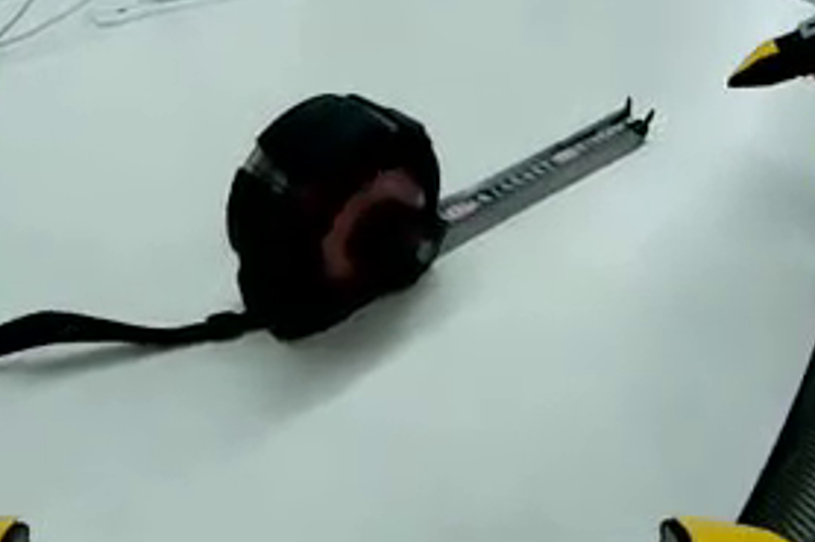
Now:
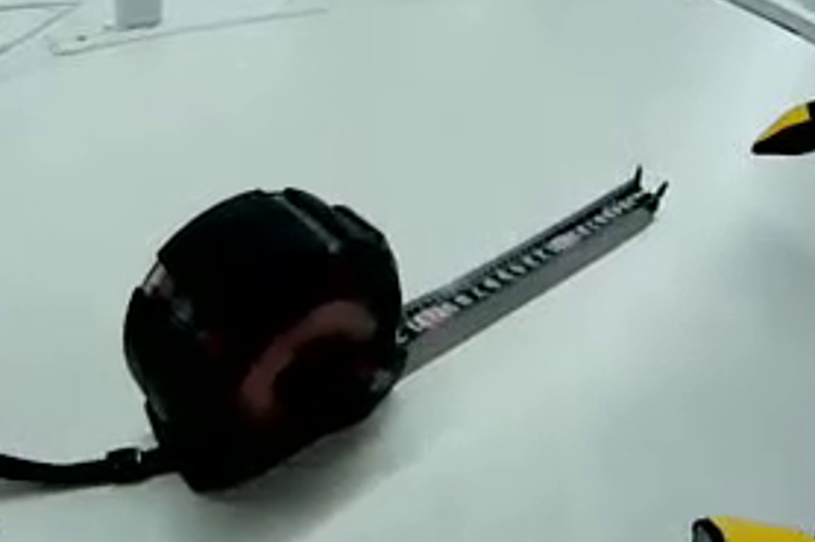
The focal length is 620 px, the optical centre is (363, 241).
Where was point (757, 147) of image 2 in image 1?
[733, 81]
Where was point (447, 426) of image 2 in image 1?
[478, 292]
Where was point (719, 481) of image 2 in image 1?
[709, 341]
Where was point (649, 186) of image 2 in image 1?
[638, 113]
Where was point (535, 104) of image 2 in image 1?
[535, 53]
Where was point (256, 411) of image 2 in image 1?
[331, 266]
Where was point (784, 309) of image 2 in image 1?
[763, 216]
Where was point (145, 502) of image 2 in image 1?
[239, 354]
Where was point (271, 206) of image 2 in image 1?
[341, 104]
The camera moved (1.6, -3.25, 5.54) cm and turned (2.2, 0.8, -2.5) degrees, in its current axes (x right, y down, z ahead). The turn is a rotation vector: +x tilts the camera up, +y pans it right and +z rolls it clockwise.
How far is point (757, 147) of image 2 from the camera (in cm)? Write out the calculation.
Same point in image 1: (733, 81)
Lens distortion: too large to triangulate
Depth by eye ≈ 36.0 cm
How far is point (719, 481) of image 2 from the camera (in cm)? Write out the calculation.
Same point in image 1: (709, 341)
Lens distortion: too large to triangulate
Depth by eye ≈ 20.8 cm
